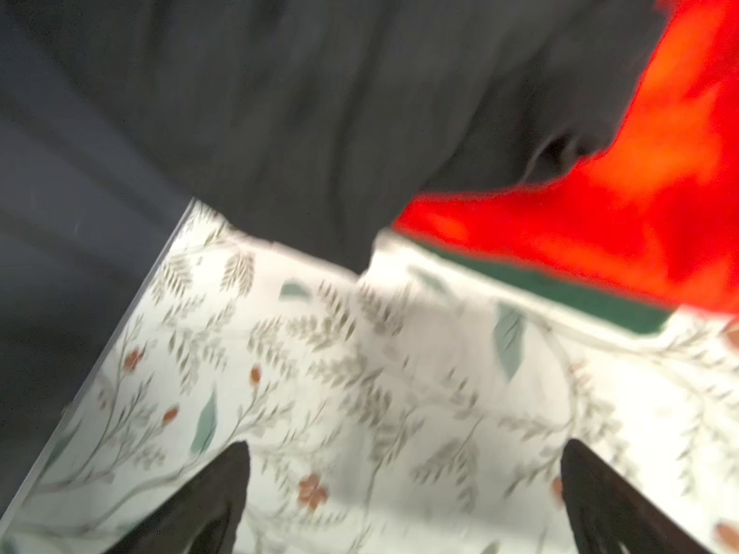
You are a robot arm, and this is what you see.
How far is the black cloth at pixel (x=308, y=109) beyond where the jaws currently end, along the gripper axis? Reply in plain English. Depth-wise, along the approach, the black cloth at pixel (x=308, y=109) lies in front of the fingers by 8.3 cm.
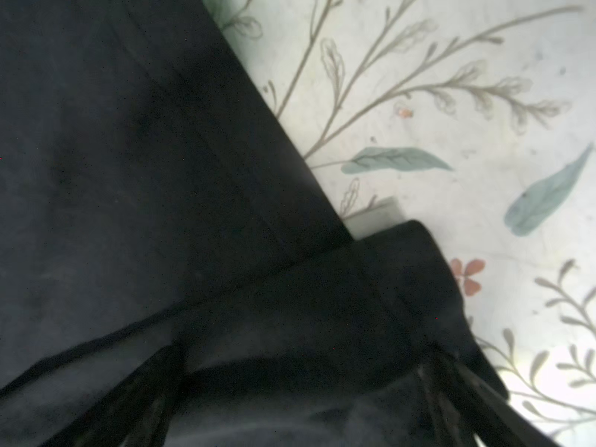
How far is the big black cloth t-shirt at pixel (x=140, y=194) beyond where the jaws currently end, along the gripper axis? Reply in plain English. Depth-wise, along the approach, the big black cloth t-shirt at pixel (x=140, y=194) lies in front of the fingers by 2.1 cm.
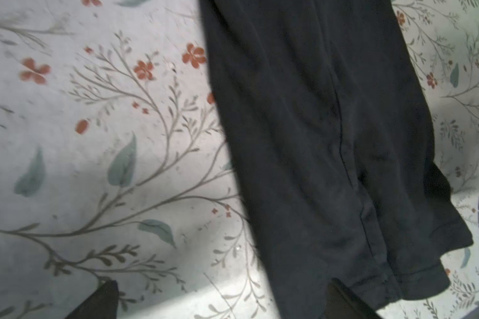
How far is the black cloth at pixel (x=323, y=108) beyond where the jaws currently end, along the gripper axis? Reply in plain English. Depth-wise, along the approach, the black cloth at pixel (x=323, y=108) lies in front of the fingers by 11.6 cm.
